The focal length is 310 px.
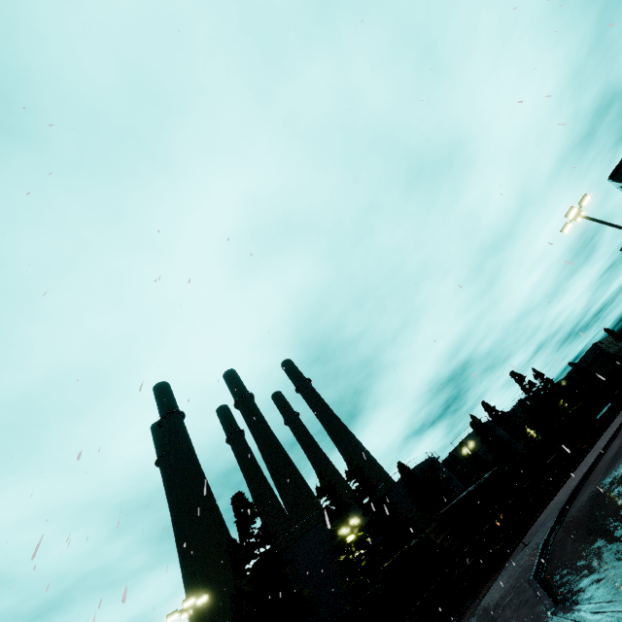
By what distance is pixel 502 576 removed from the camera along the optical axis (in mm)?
20141

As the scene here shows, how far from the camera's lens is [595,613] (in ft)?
23.7

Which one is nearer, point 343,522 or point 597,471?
point 597,471

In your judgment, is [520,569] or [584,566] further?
[520,569]

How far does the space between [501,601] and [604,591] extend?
9791 mm

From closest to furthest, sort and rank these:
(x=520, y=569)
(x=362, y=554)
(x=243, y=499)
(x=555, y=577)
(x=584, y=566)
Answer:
(x=584, y=566) < (x=555, y=577) < (x=520, y=569) < (x=362, y=554) < (x=243, y=499)

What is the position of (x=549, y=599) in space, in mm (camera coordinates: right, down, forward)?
(7894, 9533, 10289)

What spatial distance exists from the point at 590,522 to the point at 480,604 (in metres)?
8.94

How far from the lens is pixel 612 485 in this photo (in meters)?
17.5

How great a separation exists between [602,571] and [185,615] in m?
23.0

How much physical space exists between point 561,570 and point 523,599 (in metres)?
1.99

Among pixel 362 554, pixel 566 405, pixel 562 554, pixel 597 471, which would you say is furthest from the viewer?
pixel 566 405

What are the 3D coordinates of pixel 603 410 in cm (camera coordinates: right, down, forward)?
(4921, 1679, 5241)

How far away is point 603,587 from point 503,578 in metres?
14.3

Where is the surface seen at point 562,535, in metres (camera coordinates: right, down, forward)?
(14.44, 12.88, 17.88)

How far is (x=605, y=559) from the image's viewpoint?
10234mm

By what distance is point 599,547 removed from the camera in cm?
1158

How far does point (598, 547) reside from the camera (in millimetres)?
11656

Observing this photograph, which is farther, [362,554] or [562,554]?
[362,554]

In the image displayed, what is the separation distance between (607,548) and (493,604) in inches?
358

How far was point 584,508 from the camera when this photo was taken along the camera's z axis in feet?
60.6

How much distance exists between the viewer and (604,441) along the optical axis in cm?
3384

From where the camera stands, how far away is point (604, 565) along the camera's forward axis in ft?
32.8
